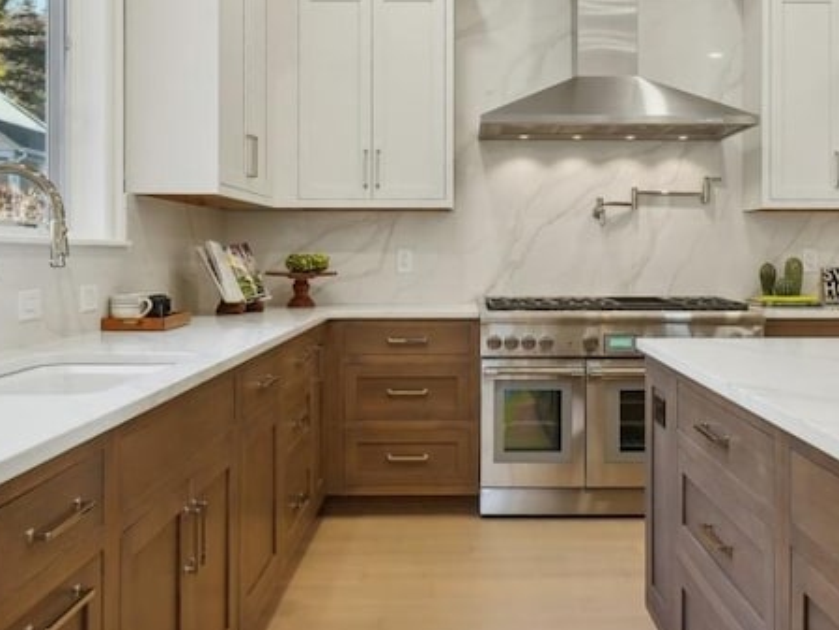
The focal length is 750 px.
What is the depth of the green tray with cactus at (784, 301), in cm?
368.2
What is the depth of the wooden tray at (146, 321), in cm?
248.6
